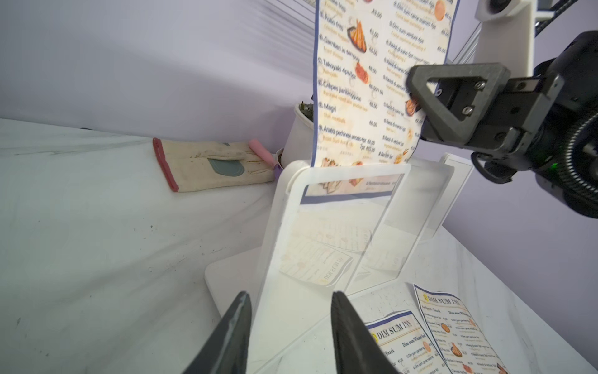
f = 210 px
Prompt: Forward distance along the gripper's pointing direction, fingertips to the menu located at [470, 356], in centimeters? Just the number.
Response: 12.4

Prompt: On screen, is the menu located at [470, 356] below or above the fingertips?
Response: below

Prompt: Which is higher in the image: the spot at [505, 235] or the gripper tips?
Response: the spot at [505, 235]

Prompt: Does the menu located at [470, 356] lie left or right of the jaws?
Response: right

